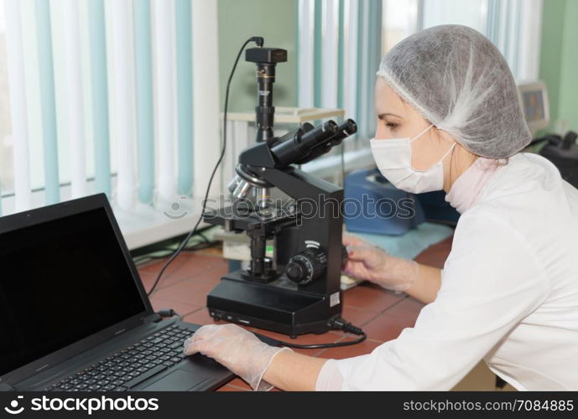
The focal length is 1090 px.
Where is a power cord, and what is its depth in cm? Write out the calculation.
Location: (215, 169)
Edge pixels: (149, 295), (255, 36)
Span in the image = √((255 − 149)² + (295 − 36)²) = 280 px
Real span ≈ 50.0 cm
Distance = focal length × real span / span in the image = 1090 × 50.0 / 280 = 194.6 cm
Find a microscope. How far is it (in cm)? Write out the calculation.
Location: (282, 222)
Edge pixels: (279, 49), (284, 333)
Span in the image = √((284 − 279)² + (333 − 49)²) = 284 px
Real span ≈ 47.7 cm
Distance = focal length × real span / span in the image = 1090 × 47.7 / 284 = 183.1 cm
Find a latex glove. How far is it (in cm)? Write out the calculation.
Location: (235, 351)
Edge pixels: (195, 333), (268, 366)
Span in the image = √((268 − 195)² + (366 − 333)²) = 80 px
Real span ≈ 12.0 cm
Distance = focal length × real span / span in the image = 1090 × 12.0 / 80 = 163.5 cm
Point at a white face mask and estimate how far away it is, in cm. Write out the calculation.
Location: (403, 167)
Edge pixels: (370, 144), (443, 186)
Span in the image = √((443 − 370)² + (186 − 144)²) = 84 px
Real span ≈ 12.9 cm
Distance = focal length × real span / span in the image = 1090 × 12.9 / 84 = 167.4 cm
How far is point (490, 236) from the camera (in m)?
1.473
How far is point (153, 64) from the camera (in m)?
2.196
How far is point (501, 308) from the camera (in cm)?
146.3
